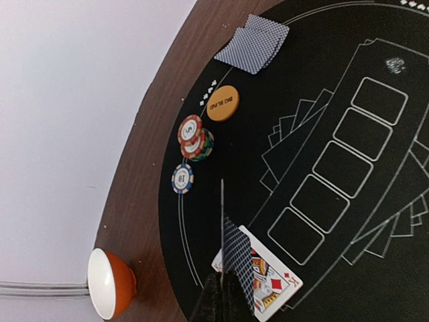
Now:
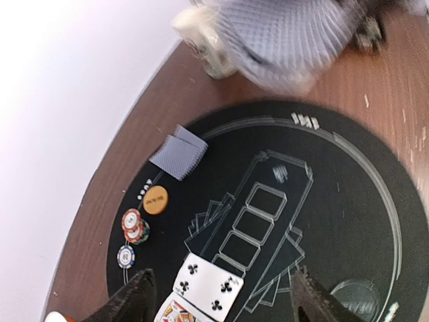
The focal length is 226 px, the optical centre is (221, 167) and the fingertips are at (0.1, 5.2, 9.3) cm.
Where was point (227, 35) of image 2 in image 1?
out of view
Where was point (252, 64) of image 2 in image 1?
out of view
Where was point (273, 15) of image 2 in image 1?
out of view
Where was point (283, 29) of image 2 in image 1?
out of view
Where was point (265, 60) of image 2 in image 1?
out of view
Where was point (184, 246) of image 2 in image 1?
[261, 162]
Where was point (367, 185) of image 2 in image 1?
out of view
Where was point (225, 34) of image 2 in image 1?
out of view
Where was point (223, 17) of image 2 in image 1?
out of view
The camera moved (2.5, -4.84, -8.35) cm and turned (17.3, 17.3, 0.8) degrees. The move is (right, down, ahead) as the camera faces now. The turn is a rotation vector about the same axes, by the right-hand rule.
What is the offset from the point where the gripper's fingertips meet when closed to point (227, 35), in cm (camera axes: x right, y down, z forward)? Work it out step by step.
Same point in image 1: out of view, so can't triangulate
Depth ≈ 8.8 cm
Right of the camera ≈ 0.3 cm
Down from the camera ≈ -5.8 cm
Offset = (right, down, depth) − fingertips = (0.3, -5.8, 8.8) − (0.1, 5.2, 9.3) = (0.2, -11.0, -0.5) cm
Between the fingers? no
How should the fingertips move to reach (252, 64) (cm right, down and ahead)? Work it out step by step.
Same point in image 1: out of view, so can't triangulate
Depth ≈ 9.1 cm
Right of the camera ≈ 1.4 cm
Down from the camera ≈ -4.5 cm
Offset = (right, down, depth) − fingertips = (1.4, -4.5, 9.1) − (0.1, 5.2, 9.3) = (1.3, -9.7, -0.2) cm
Between the fingers? no
